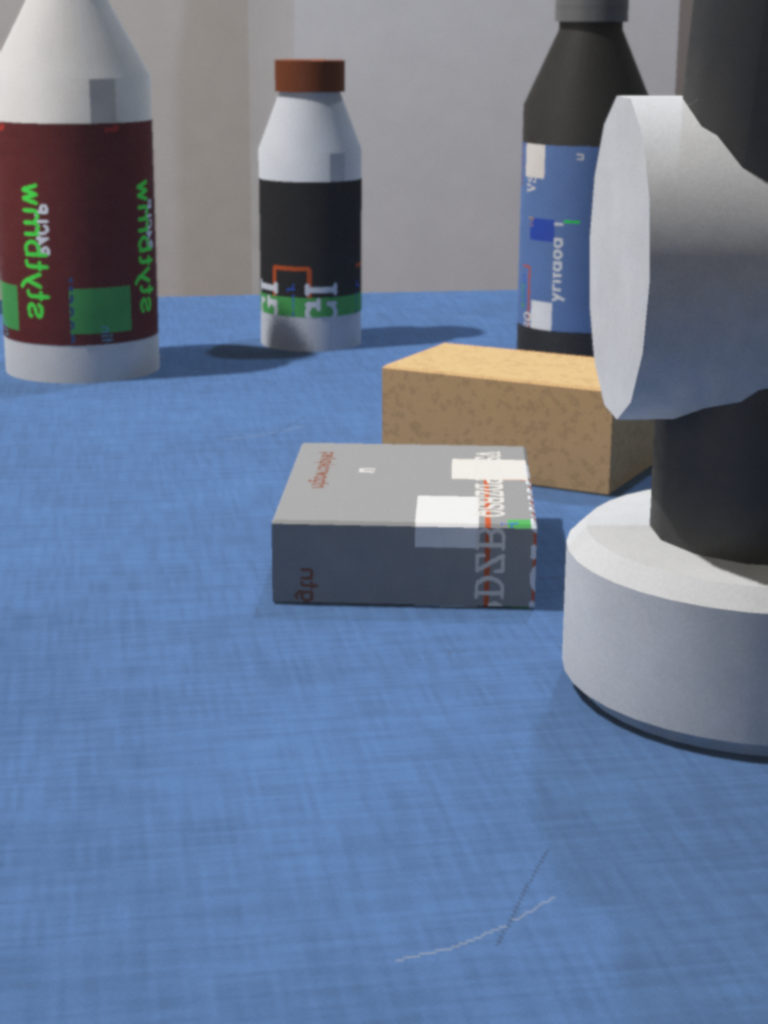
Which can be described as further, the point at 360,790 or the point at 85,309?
the point at 85,309

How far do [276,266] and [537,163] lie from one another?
0.12 metres

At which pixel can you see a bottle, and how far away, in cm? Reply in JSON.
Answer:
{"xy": [310, 212], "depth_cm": 72.6}

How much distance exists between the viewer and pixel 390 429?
1.801 ft

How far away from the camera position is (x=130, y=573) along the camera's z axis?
0.45m

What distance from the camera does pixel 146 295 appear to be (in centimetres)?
68.4

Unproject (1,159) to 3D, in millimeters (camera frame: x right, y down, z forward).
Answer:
(-148, -137, 663)

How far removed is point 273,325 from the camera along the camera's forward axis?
746mm

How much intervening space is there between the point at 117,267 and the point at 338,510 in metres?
0.28

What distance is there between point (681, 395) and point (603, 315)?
3.7 cm

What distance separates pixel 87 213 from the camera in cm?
65.8

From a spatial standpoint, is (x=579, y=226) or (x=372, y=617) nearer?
(x=372, y=617)

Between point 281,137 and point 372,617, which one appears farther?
point 281,137

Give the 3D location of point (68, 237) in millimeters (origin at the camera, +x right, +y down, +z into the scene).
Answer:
(-122, -106, 659)

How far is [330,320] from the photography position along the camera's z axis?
0.74 metres

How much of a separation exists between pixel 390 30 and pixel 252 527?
5.669 ft

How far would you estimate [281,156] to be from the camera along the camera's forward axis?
72.3 cm

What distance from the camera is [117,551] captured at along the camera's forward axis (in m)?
0.46
